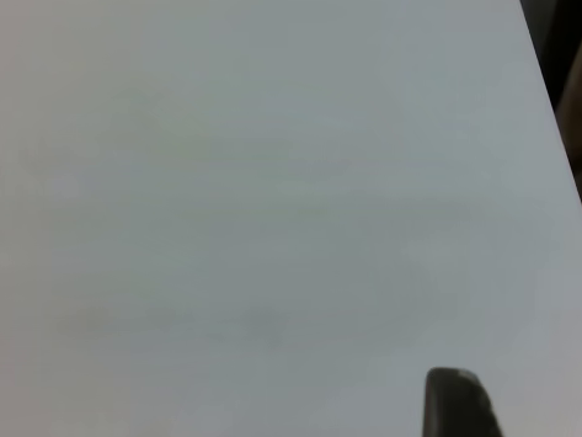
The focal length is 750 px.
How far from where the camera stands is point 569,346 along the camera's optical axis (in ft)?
1.655

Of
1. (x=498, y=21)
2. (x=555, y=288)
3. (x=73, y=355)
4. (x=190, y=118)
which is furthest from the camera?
(x=498, y=21)

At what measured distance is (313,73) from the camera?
619mm

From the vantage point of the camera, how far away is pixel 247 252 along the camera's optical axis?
527 millimetres

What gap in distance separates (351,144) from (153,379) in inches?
9.23

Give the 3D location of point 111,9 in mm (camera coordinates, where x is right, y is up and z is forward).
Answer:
(-154, 179, 642)

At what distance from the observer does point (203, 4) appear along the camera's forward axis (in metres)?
0.652

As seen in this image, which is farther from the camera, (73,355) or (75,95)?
(75,95)

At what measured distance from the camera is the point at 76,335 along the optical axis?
48.8 cm

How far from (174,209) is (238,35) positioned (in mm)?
181

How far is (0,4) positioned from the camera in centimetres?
63.6

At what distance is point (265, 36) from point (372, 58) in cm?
9.3

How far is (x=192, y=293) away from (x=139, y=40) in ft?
0.788

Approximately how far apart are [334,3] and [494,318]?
0.315 m

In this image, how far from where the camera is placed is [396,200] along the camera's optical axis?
1.830 feet

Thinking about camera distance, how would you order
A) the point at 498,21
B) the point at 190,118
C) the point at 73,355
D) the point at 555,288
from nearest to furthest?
the point at 73,355 < the point at 555,288 < the point at 190,118 < the point at 498,21

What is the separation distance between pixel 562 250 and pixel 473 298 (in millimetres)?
80

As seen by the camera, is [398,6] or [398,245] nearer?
[398,245]

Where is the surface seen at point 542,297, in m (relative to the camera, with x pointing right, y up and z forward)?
(0.173, -0.054, 0.522)

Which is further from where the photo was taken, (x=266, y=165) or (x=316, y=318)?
(x=266, y=165)

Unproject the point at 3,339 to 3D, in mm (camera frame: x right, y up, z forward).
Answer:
(-186, -78, 484)

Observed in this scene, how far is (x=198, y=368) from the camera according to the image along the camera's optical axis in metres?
0.481

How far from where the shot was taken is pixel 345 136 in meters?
0.586
